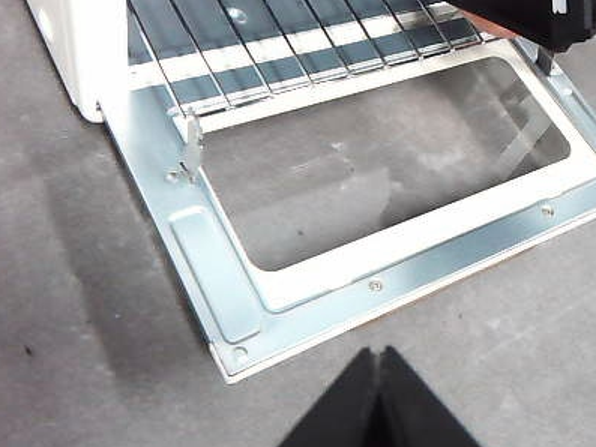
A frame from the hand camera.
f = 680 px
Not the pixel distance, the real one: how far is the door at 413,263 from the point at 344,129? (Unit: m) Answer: 0.127 metres
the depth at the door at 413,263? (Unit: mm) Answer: 350 millimetres
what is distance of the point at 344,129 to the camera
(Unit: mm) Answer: 442 millimetres
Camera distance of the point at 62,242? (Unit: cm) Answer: 36.8 centimetres
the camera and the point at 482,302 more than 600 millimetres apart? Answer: no
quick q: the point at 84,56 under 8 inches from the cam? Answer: no
